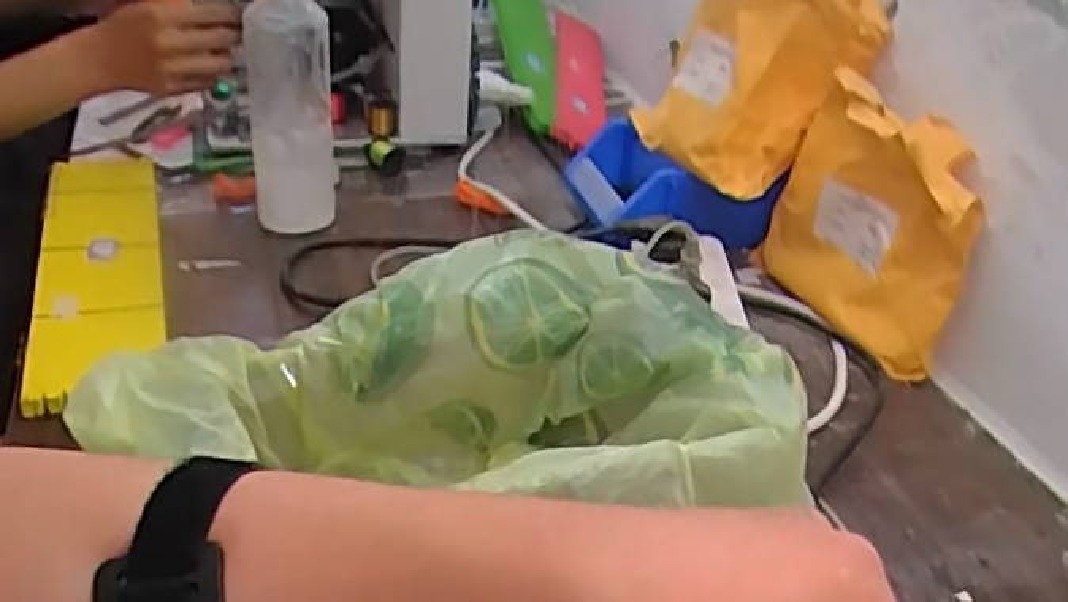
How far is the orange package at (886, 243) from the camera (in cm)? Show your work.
Edges: (929, 113), (838, 330)
Actual size ≈ 17.3 cm
Apparent size = √((929 - 838)² + (330 - 113)²) = 235 px
Focal length ≈ 970 px
Distance = focal length · actual size / apparent size = 970 · 17.3 / 235 = 71.4 cm
